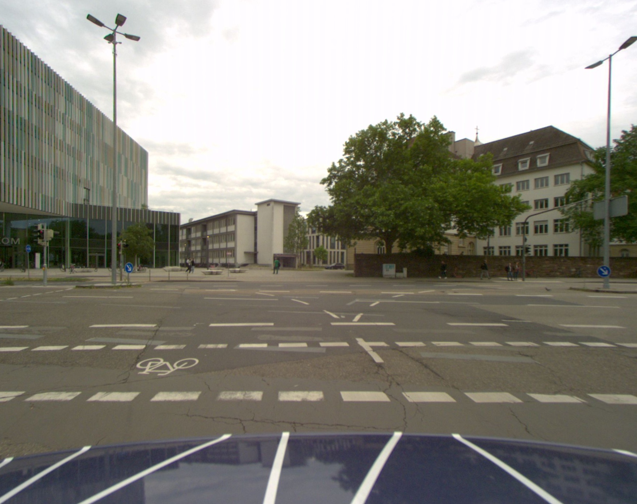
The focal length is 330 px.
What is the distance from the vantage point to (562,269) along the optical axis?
3742 cm

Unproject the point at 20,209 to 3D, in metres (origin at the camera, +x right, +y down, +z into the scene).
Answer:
(-39.24, -5.54, 40.10)

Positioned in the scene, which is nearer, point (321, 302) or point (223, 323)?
point (223, 323)

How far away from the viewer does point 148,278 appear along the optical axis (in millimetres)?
28986

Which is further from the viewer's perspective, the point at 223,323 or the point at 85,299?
the point at 85,299

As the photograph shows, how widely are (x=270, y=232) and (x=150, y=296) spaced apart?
48.0 m

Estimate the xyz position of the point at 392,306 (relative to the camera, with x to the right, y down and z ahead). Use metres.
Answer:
(2.46, 1.88, 11.64)

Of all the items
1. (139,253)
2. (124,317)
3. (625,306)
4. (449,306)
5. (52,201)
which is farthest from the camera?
(52,201)

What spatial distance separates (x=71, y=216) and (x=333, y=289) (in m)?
48.9

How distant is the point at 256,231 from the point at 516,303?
189 ft

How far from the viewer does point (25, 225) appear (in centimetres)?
4339

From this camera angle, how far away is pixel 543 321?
9.20m

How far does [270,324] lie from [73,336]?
176 inches

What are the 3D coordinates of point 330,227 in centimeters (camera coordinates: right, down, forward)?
(106, -270, 3722)

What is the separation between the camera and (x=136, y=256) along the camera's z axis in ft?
117

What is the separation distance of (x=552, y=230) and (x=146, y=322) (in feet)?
184

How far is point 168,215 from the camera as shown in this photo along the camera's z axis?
56459mm

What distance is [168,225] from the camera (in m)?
56.5

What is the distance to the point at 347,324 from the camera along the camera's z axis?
8.21 meters

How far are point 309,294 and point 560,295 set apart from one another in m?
10.8

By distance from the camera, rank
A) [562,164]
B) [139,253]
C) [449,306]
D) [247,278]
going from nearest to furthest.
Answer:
[449,306]
[247,278]
[139,253]
[562,164]

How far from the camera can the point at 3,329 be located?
24.2ft

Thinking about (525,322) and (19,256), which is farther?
(19,256)
